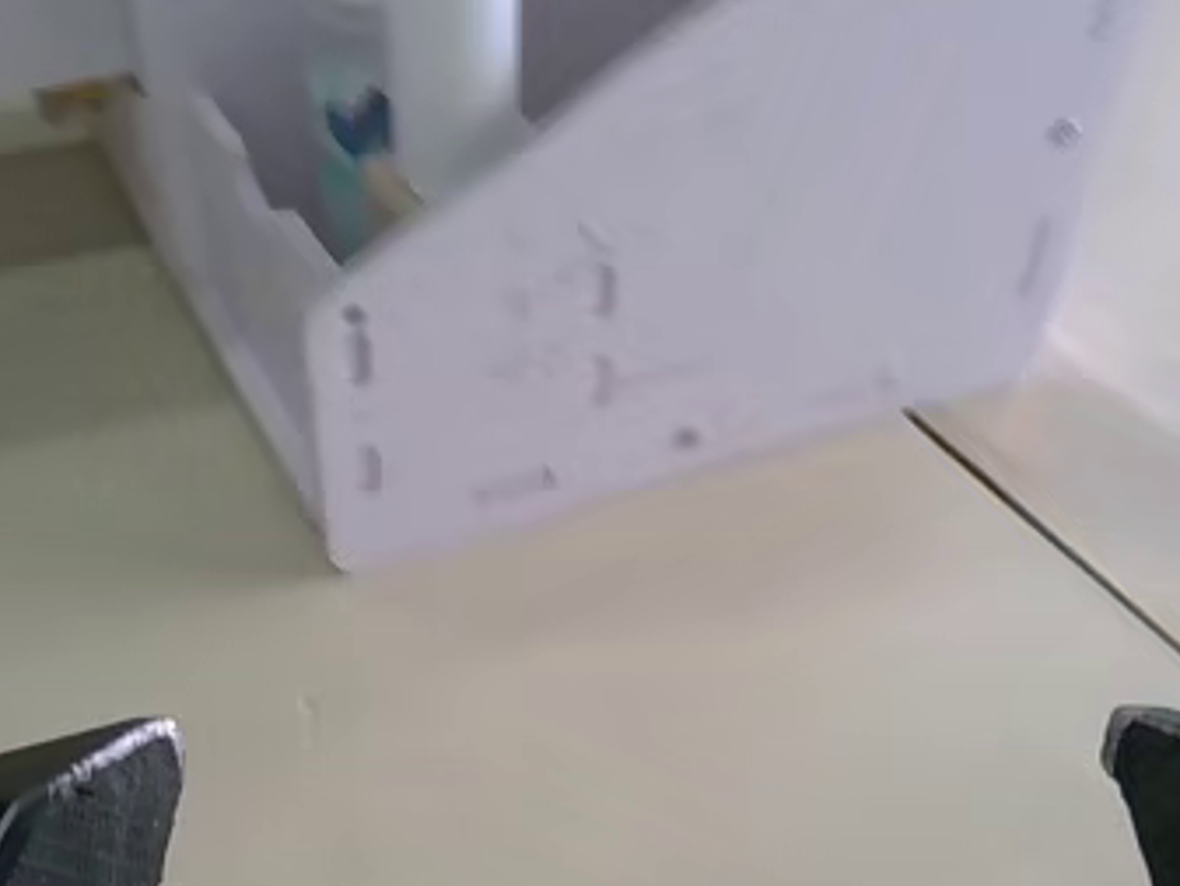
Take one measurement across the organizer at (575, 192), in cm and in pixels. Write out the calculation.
Physical size ≈ 23.3 cm
Edge pixels: (134, 192), (1080, 192)
Size in the image = 1080 − 134 = 946 px
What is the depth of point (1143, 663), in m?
0.281
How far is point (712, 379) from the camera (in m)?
0.303
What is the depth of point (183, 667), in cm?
27.5
